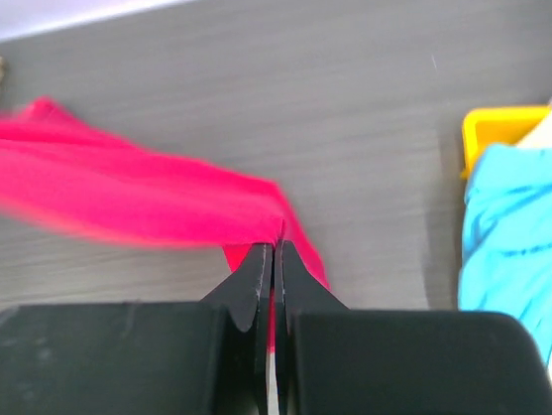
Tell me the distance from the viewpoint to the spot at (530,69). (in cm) I'd estimate 49.8 centimeters.
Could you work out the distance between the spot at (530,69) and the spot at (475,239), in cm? Best guess: 28.5 centimeters.
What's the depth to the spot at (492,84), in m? Estimated at 0.503 meters.
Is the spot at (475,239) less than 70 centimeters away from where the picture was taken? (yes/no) yes
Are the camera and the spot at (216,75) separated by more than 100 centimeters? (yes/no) no
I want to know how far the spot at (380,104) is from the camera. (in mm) Roughly 526 millimeters from the viewpoint.
